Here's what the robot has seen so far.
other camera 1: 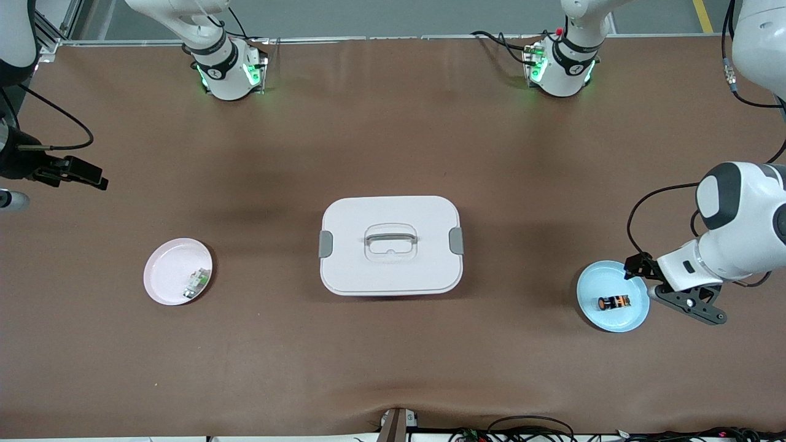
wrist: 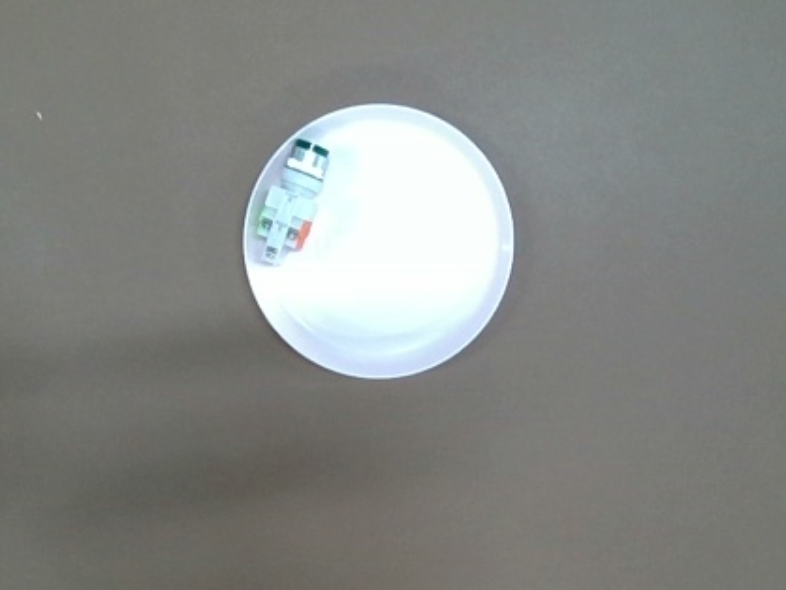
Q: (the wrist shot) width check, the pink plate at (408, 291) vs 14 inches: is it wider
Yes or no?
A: no
